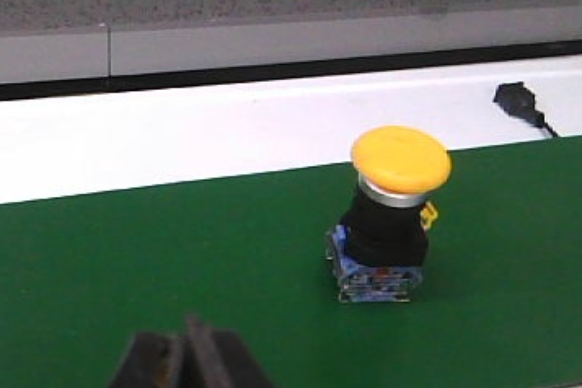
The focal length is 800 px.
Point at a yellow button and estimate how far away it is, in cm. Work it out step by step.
Position in the image: (400, 158)
Endpoints: (352, 159), (449, 159)
Span in pixels = 449 − 352 = 97 px
True span ≈ 3.6 cm
Depth = focal length × true span / span in pixels = 800 × 3.6 / 97 = 29.7 cm
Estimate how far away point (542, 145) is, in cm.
43.4
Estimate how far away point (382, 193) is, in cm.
31.2
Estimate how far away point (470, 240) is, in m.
0.381
